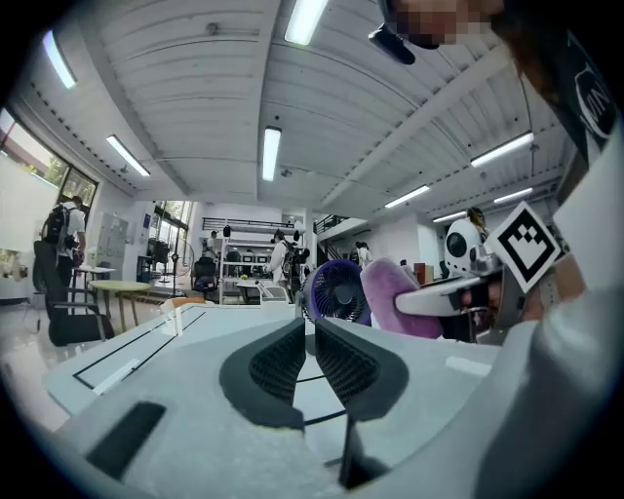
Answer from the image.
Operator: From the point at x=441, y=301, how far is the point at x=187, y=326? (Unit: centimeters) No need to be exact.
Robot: 51 centimeters
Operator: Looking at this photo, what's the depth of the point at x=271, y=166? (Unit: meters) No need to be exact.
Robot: 2.10 meters
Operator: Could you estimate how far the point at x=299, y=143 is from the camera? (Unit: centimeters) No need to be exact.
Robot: 210 centimeters
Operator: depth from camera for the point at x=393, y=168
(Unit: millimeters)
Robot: 2552 millimeters
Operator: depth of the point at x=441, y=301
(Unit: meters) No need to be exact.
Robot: 0.11 meters
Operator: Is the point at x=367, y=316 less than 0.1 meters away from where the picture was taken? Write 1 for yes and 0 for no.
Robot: 0
